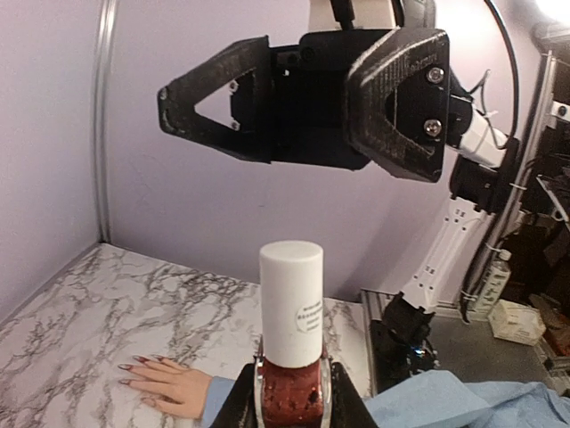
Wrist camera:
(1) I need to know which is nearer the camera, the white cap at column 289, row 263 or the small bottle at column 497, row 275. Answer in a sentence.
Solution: The white cap is in front.
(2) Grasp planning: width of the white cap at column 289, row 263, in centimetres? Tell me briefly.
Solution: Probably around 1.5 cm.
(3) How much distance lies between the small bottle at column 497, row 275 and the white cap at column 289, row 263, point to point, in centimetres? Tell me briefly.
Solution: Just about 82.1 cm.
